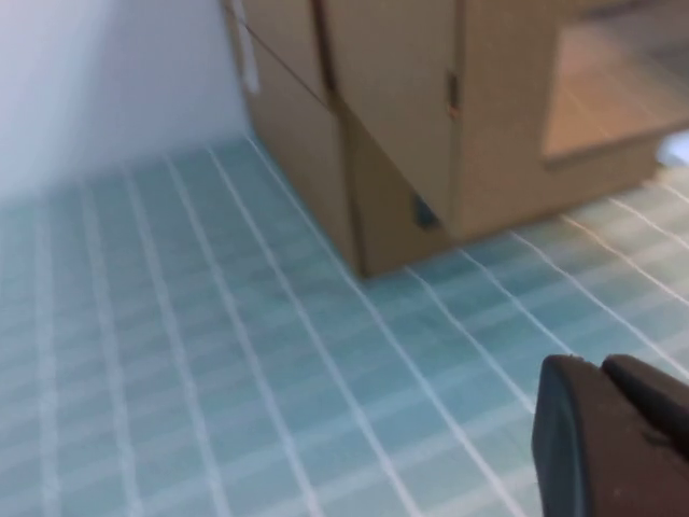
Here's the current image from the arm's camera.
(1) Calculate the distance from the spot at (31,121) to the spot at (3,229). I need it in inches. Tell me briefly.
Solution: The straight-line distance between the spot at (31,121) and the spot at (3,229) is 4.8 in.
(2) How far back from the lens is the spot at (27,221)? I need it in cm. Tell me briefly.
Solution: From the lens, the spot at (27,221) is about 68.7 cm away.
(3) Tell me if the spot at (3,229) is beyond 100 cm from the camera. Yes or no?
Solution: No.
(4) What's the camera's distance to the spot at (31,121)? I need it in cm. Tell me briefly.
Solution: The spot at (31,121) has a depth from the camera of 70.5 cm.
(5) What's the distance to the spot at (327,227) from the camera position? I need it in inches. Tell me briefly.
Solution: Measured from the camera, the spot at (327,227) is 22.0 in away.
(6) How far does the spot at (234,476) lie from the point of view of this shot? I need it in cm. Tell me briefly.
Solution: The spot at (234,476) is at a depth of 38.6 cm.
